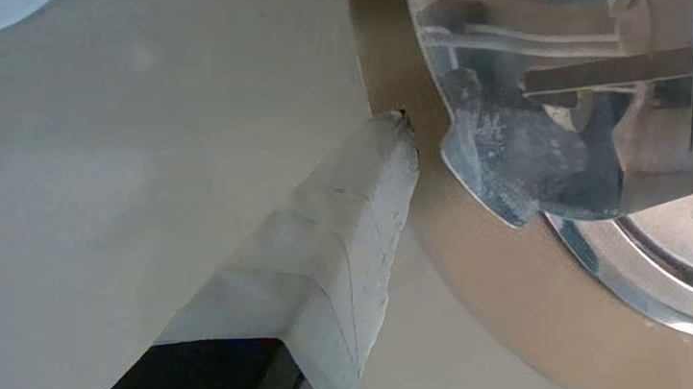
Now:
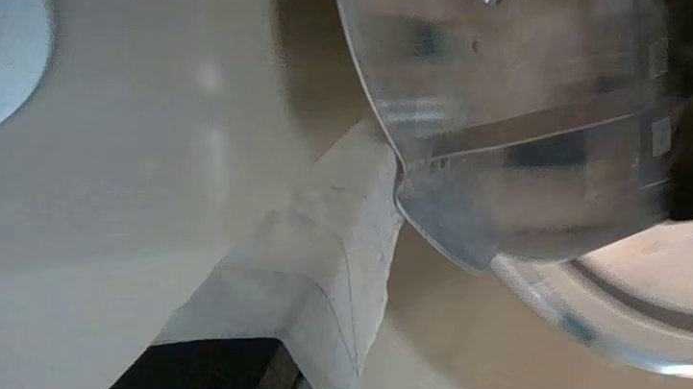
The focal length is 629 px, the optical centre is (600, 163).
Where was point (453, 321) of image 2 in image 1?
[495, 272]
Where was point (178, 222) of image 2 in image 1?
[221, 152]
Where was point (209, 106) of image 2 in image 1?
[260, 26]
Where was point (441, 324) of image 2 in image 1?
[483, 274]
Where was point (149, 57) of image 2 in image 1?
out of view
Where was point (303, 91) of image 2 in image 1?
[362, 19]
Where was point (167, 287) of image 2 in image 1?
[208, 221]
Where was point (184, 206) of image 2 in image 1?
[228, 134]
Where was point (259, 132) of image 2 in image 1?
[312, 60]
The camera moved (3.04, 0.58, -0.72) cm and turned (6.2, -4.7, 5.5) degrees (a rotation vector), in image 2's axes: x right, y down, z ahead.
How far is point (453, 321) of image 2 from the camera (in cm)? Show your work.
In image 1: (495, 272)
Lens distortion: small
Without the rotation = (495, 272) rotated by (-6.2, 4.7, -5.5) degrees = (560, 350)
Shift in x = 560 - 453 = 107 px
Pixels from centre = 560 - 600 = -40 px
Depth = (focal length * move right - pixels from centre * move ahead) / shift = (629 * 3.04 - (-40) * (-0.72)) / 107 = (1912.16 - 28.8) / 107 = 1883.36 / 107 = 17.6 cm
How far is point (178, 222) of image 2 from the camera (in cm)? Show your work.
In image 1: (221, 152)
Lens distortion: small
Without the rotation = (221, 152) rotated by (-6.2, 4.7, -5.5) degrees = (290, 252)
Shift in x = 290 - 178 = 112 px
Pixels from centre = 290 - 600 = -310 px
Depth = (focal length * move right - pixels from centre * move ahead) / shift = (629 * 3.04 - (-310) * (-0.72)) / 112 = (1912.16 - 223.2) / 112 = 1688.96 / 112 = 15.1 cm
